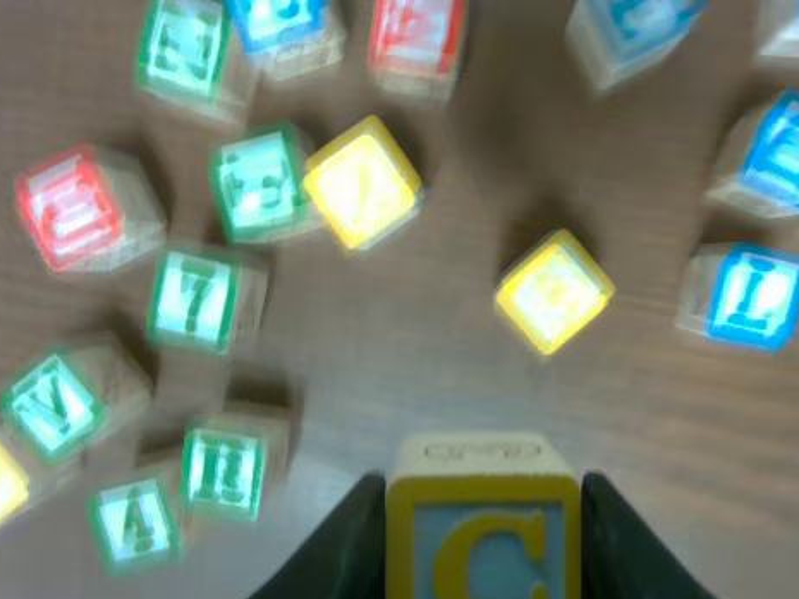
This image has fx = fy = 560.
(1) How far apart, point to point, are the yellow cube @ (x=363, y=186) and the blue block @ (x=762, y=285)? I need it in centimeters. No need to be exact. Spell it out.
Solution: Fifteen centimetres
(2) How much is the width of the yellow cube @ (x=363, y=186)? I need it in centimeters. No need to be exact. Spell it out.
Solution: Four centimetres
